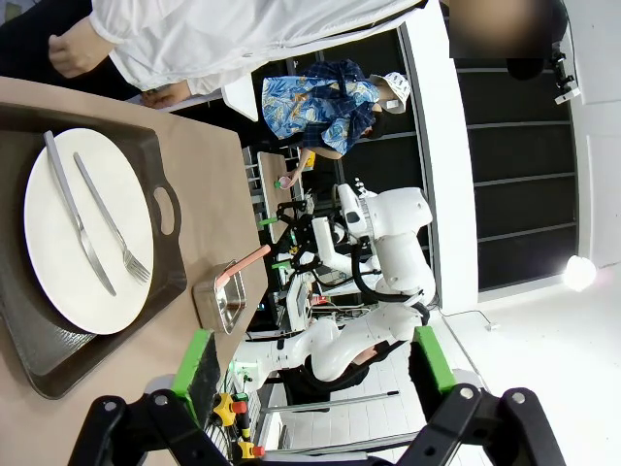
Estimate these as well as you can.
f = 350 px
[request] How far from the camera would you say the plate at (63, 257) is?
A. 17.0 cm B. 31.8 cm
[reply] B. 31.8 cm
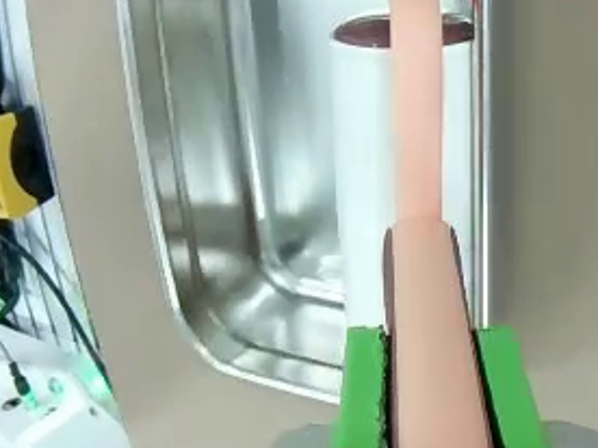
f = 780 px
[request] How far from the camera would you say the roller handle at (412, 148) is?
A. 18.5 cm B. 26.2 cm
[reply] A. 18.5 cm
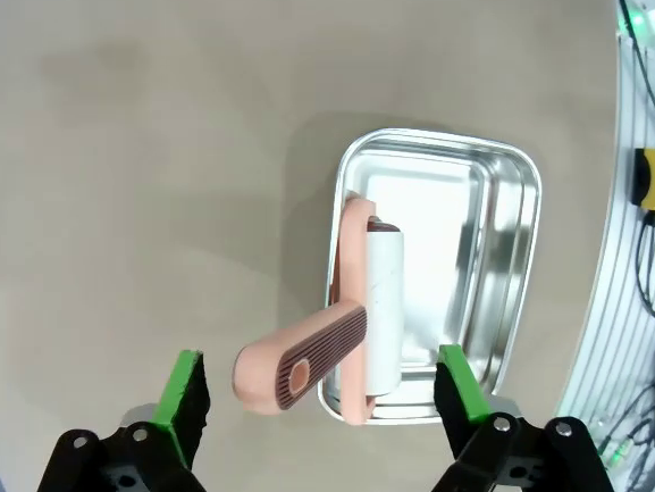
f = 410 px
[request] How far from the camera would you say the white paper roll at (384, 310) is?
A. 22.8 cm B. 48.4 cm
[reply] A. 22.8 cm
